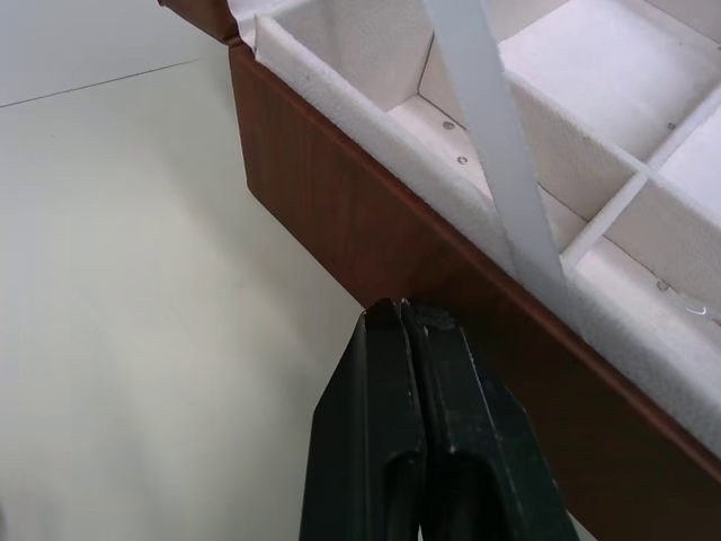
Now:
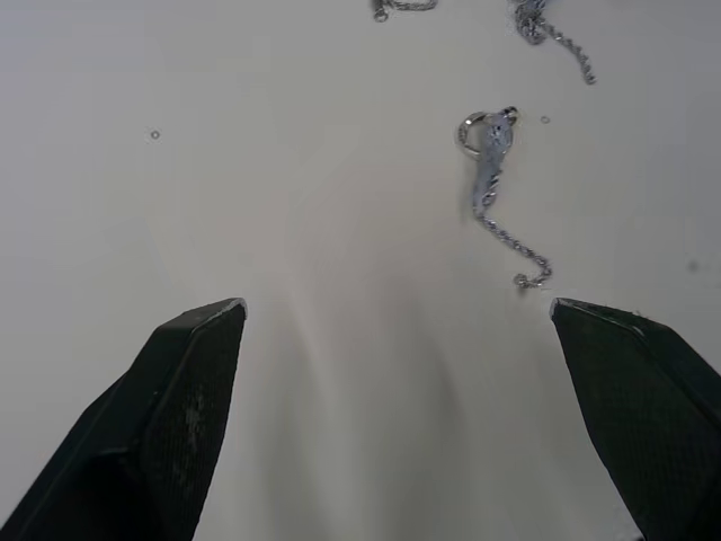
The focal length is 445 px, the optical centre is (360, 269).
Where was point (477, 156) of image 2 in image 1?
out of view
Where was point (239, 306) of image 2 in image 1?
on the gripper
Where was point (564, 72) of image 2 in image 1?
out of view
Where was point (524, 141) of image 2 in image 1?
out of view
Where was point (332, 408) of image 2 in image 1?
out of view
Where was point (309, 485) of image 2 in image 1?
out of view
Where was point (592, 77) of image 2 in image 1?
out of view
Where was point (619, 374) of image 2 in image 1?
on the gripper
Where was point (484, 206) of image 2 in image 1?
out of view
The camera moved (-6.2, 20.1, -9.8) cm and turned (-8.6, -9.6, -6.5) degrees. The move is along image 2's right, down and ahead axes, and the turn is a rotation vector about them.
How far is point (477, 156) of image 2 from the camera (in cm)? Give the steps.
Same point in image 1: out of view, so can't triangulate
Depth by eye ≈ 17.2 cm
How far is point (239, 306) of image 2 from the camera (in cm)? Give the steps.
Same point in image 1: it moves with the camera, so can't triangulate
Depth by eye ≈ 9.9 cm
